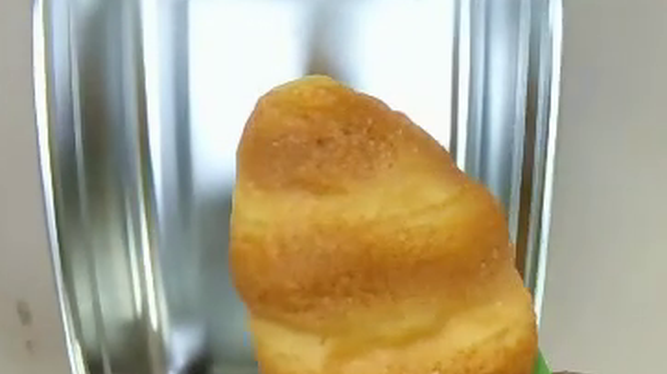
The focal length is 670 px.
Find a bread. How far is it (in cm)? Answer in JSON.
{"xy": [380, 284], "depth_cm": 10.0}
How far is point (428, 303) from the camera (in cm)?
10.0
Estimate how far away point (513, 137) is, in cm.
17.8
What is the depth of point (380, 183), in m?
0.102
